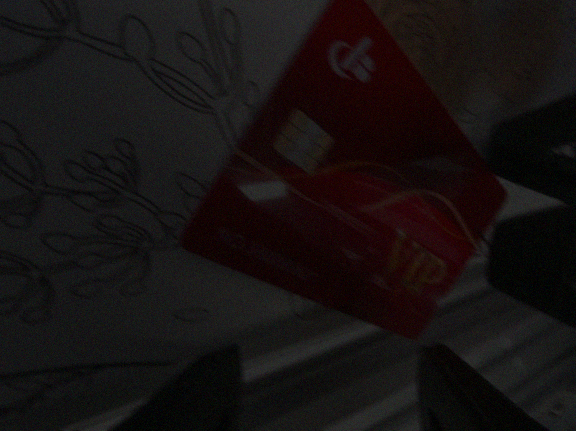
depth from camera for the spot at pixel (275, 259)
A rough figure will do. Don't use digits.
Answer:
Eight centimetres.
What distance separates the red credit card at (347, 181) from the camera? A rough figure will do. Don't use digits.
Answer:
Nine centimetres.
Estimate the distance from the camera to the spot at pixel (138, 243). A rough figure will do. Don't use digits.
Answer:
Seven centimetres.
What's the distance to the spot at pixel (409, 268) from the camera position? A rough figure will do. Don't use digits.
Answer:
Eleven centimetres.
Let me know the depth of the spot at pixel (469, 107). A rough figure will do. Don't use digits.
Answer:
Ten centimetres.
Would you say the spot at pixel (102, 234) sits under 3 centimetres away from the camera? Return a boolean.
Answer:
False
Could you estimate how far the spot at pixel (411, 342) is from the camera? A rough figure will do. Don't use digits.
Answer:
Thirteen centimetres.
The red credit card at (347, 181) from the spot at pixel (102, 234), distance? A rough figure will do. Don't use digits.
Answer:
Five centimetres.
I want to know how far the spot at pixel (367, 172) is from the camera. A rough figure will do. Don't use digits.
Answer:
Nine centimetres.
